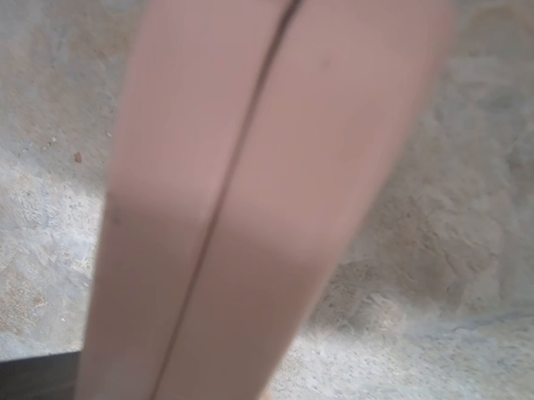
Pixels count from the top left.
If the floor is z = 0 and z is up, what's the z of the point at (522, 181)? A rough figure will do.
around 0 in
